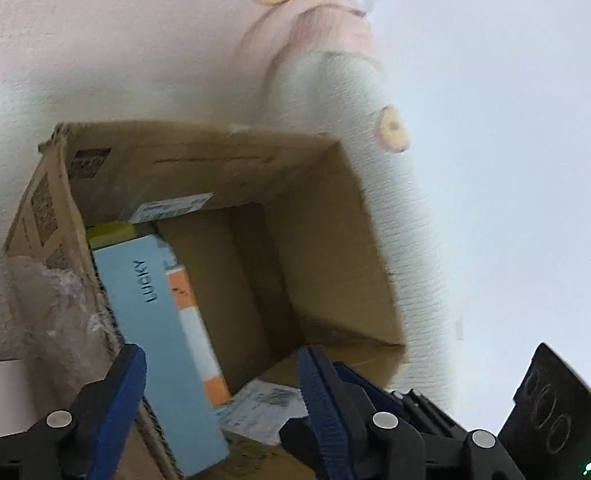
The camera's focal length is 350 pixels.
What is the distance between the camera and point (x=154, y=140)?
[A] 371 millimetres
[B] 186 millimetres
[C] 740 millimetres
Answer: [B] 186 millimetres
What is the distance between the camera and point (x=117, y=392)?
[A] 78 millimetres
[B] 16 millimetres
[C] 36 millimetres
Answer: [A] 78 millimetres
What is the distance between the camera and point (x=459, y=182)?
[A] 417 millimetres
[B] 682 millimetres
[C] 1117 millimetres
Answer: [A] 417 millimetres
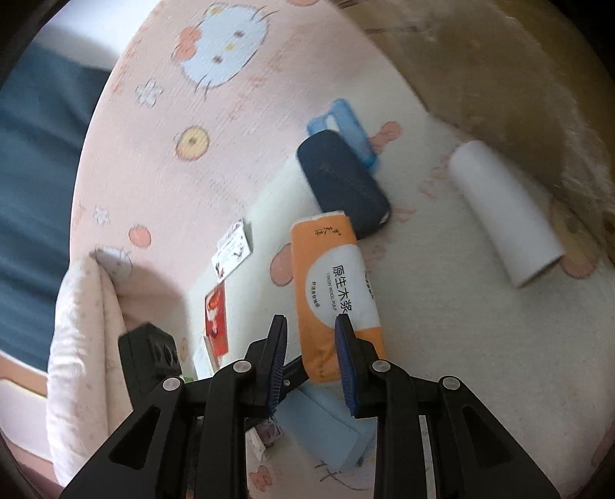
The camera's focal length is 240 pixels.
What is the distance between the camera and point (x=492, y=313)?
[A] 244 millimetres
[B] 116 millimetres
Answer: [B] 116 millimetres
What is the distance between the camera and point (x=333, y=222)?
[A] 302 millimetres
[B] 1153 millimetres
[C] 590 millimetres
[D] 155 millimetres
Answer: [D] 155 millimetres
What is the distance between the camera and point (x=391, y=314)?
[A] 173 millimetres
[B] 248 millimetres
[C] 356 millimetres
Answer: [A] 173 millimetres
